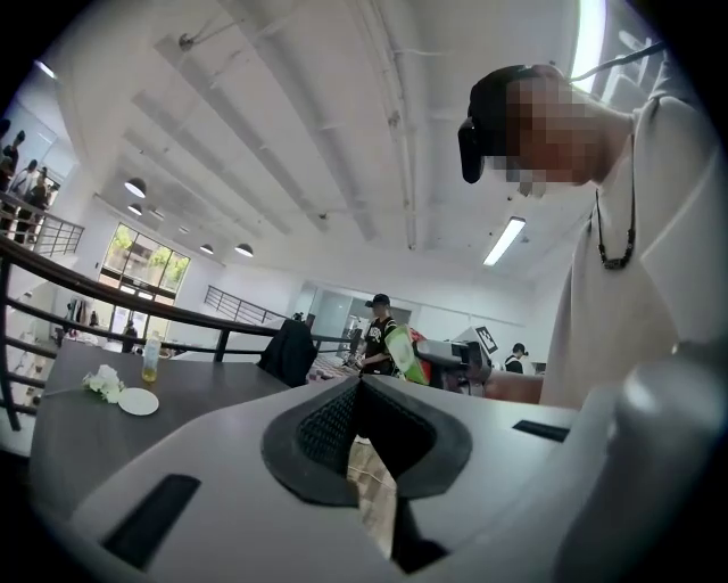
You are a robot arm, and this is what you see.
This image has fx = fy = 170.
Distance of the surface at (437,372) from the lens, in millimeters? 246 mm
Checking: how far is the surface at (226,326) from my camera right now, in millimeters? 1020 mm
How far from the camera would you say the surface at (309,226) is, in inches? 184.2 in
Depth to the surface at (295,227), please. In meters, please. 4.884 m
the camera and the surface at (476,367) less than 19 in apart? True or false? true
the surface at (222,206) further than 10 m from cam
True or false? false
